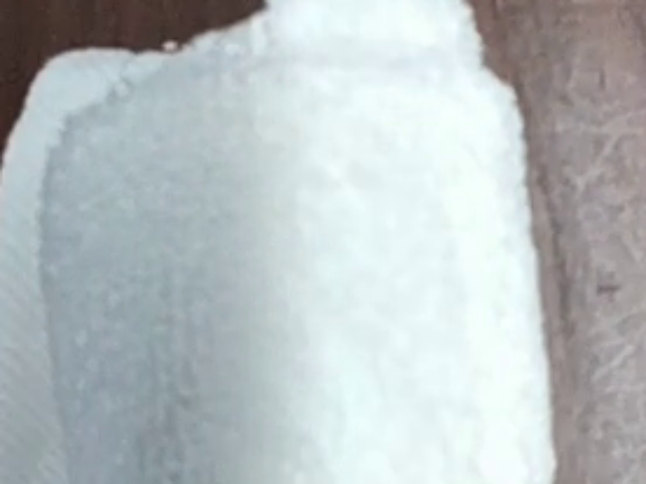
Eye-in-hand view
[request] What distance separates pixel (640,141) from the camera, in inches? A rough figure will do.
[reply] 4 in
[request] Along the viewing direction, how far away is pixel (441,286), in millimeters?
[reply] 61 mm
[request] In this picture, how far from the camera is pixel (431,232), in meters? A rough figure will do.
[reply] 0.06 m
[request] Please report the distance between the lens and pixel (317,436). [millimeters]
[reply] 58 mm
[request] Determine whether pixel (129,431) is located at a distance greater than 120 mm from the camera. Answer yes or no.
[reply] no
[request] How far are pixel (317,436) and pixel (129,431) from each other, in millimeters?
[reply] 16 mm
